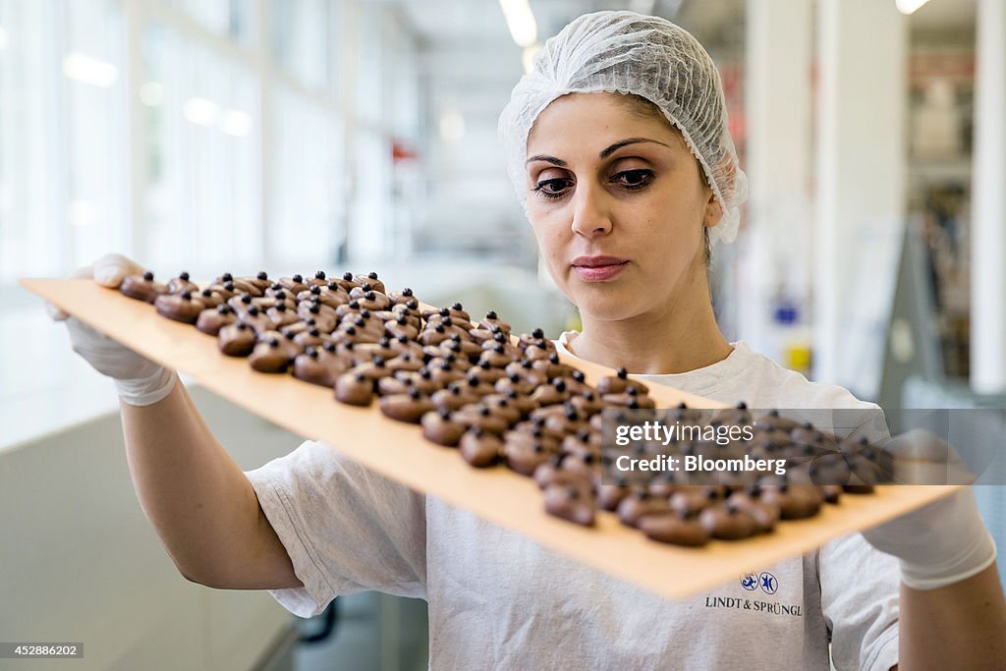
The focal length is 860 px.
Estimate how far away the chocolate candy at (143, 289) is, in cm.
103.3
